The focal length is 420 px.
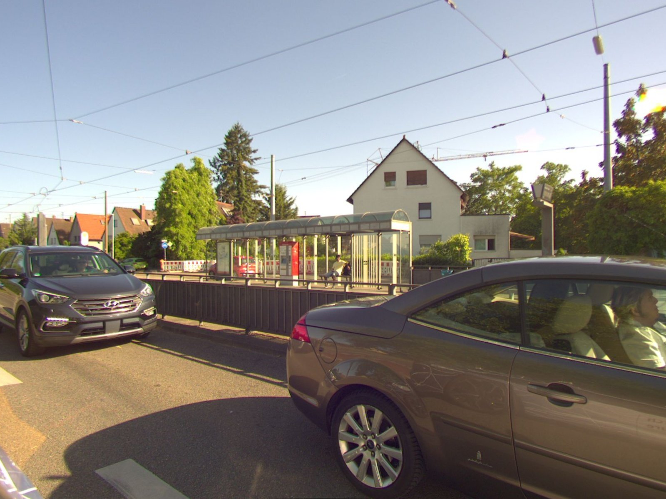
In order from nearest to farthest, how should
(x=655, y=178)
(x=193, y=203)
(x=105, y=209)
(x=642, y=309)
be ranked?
(x=642, y=309) → (x=655, y=178) → (x=193, y=203) → (x=105, y=209)

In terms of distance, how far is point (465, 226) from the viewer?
3496cm

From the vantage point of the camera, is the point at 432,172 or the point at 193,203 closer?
the point at 432,172

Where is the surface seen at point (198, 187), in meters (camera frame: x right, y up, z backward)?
(-15.57, 6.97, -47.78)

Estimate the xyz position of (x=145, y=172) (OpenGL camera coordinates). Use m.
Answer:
(-16.56, 6.65, -36.34)

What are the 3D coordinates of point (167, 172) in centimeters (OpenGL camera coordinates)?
(-1835, 829, -4553)

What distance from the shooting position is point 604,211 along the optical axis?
19550 millimetres

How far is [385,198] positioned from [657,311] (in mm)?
34650

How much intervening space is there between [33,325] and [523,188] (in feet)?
187

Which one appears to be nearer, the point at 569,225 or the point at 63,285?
the point at 63,285

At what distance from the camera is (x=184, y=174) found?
46.3 meters

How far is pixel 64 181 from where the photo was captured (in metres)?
20.2

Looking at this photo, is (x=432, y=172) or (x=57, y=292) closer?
(x=57, y=292)

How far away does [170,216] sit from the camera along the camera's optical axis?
147 feet

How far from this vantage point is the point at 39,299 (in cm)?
592

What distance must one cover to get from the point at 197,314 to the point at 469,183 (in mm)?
56180

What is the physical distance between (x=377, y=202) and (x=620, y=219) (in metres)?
20.3

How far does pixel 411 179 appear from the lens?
119 feet

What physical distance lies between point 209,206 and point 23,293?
4469 cm

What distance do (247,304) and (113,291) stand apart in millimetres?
2143

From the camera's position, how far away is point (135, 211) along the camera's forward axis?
7385 cm

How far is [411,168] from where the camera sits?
3628 cm

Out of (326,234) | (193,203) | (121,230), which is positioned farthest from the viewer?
(121,230)
